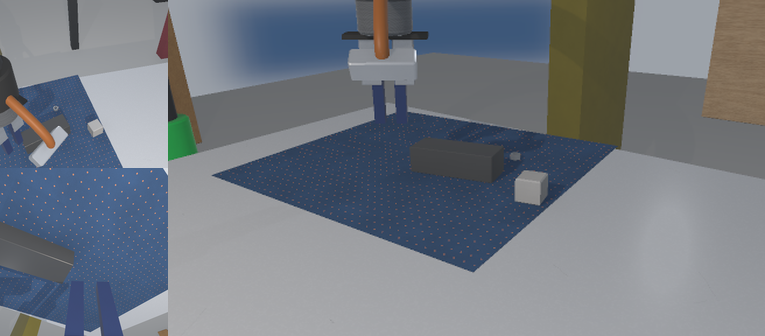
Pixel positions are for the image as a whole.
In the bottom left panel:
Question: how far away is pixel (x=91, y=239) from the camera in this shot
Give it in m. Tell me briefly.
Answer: Relative to the camera, pixel (x=91, y=239) sits at a depth of 0.156 meters.

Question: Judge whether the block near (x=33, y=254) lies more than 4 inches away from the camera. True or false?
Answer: True.

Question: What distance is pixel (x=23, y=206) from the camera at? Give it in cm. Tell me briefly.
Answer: The distance from the camera to pixel (x=23, y=206) is 12.9 centimeters.

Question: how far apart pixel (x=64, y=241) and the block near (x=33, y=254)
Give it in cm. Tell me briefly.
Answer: The straight-line distance between pixel (x=64, y=241) and the block near (x=33, y=254) is 4.8 centimeters.

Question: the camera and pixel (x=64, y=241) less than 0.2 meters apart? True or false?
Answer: True.

